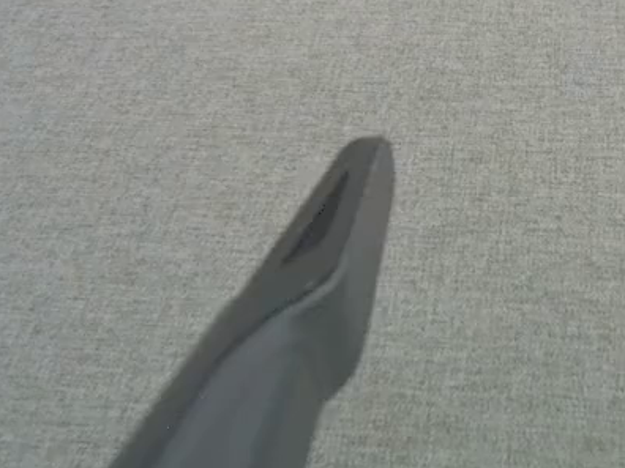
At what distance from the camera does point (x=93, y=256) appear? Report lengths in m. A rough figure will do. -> 0.22 m
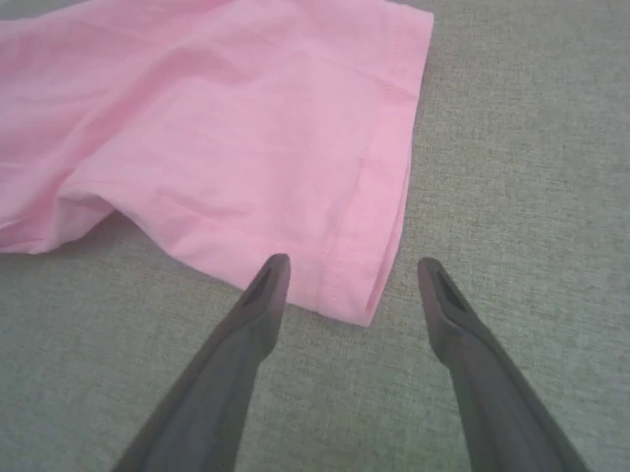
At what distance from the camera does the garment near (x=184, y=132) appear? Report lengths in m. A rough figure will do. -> 0.15 m
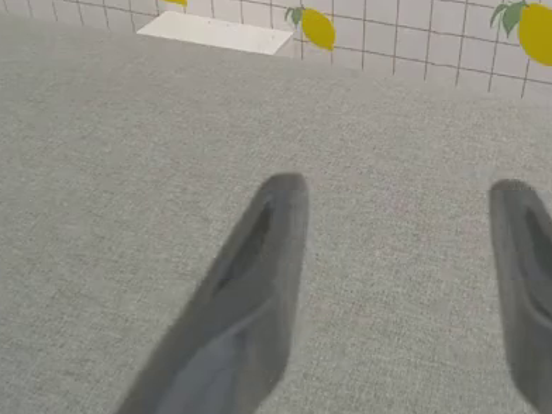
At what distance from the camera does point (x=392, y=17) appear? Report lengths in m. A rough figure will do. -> 0.98 m
